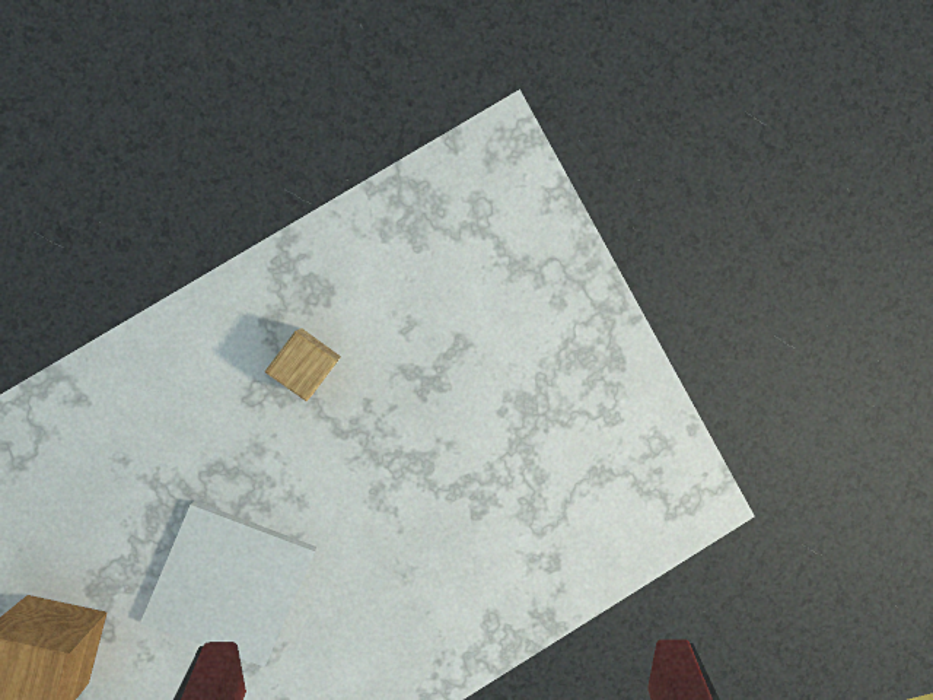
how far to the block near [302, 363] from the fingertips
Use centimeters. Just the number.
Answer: 28.5
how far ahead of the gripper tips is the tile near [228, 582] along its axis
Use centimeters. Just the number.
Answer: 23.3
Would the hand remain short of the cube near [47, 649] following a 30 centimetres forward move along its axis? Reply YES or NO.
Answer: NO.
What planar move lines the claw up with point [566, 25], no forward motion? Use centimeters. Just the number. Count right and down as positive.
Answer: 7.7, -12.8
